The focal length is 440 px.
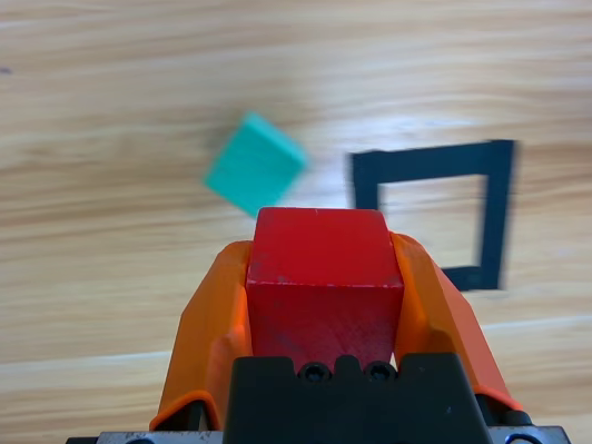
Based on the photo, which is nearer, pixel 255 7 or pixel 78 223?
pixel 255 7

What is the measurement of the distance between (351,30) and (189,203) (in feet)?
0.446

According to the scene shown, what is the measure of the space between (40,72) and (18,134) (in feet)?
0.128

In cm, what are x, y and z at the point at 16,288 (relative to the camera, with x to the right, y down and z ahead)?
(-18.6, 4.5, 28.6)

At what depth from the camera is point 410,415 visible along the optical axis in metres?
0.069

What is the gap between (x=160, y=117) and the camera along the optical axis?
0.251 metres

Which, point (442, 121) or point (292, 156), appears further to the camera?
point (442, 121)

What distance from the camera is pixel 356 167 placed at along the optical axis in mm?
265

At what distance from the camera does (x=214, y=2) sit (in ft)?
0.759

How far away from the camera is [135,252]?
0.280 m

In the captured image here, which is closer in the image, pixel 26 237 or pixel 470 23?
pixel 470 23

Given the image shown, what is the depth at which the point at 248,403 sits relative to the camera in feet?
0.233

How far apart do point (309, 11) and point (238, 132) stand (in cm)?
8.0

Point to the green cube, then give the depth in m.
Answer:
(256, 165), 0.221 m

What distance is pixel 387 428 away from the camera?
6.7cm

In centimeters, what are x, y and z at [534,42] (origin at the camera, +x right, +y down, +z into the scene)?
(13.2, -9.9, 24.3)

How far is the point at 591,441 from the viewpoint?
13.76 inches

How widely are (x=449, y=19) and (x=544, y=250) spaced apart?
160mm
